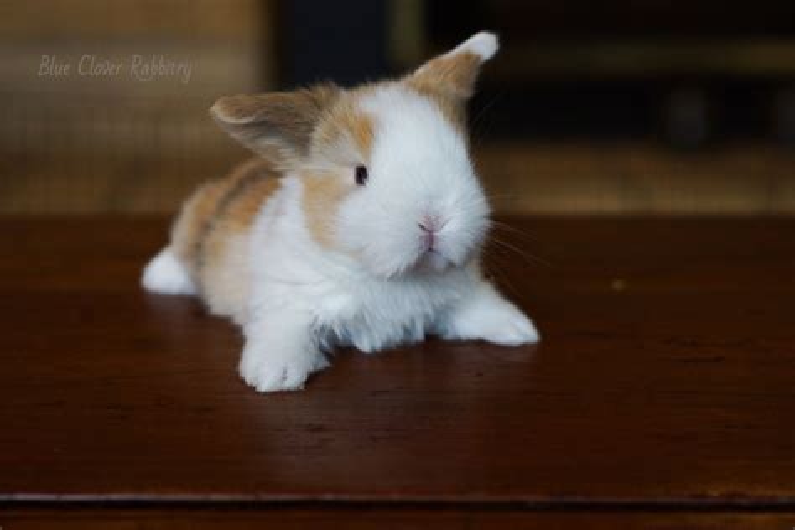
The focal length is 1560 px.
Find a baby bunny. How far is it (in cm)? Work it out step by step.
Location: (344, 223)
Edges: (207, 304), (495, 49)
Span in pixels = sqrt((495 - 207)^2 + (304 - 49)^2) = 385 px
Actual span: about 11.5 cm
Distance from the camera = focal length * actual span / span in pixels = 1560 * 11.5 / 385 = 46.6 cm
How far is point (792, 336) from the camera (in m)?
0.487
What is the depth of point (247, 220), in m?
0.519
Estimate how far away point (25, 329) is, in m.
0.494
